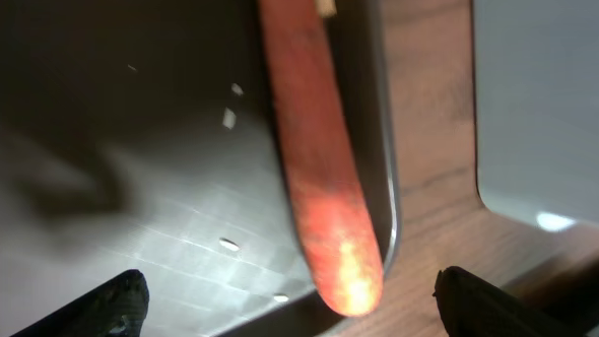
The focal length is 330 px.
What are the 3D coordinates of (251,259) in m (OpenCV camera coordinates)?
(-0.020, 0.038, 0.138)

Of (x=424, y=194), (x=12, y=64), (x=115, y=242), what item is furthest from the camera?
(x=424, y=194)

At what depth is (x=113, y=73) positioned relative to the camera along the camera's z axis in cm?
10.2

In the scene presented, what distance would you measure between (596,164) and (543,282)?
150 millimetres

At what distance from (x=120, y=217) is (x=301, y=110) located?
0.074 metres

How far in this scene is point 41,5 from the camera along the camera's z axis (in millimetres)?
91

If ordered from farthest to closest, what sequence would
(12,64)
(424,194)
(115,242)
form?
(424,194) → (115,242) → (12,64)

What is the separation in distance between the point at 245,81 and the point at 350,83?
0.132ft

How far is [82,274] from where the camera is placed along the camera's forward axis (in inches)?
4.53

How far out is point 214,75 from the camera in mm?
113

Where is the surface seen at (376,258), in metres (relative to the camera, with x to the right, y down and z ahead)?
(0.030, 0.035, 0.129)

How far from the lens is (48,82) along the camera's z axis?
0.316ft

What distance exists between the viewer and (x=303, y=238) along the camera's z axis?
127 mm

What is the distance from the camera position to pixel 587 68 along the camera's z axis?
0.384ft

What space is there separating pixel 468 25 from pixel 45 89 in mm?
167

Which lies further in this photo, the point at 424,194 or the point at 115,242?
the point at 424,194

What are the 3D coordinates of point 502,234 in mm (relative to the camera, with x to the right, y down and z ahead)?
(123, 41, 202)

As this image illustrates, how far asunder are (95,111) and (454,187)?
6.52 inches

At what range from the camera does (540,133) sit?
0.140 metres

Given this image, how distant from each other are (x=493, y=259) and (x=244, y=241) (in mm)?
162

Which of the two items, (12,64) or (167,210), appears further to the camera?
(167,210)

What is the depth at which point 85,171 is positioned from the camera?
0.106 metres

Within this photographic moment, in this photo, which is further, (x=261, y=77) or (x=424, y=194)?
(x=424, y=194)
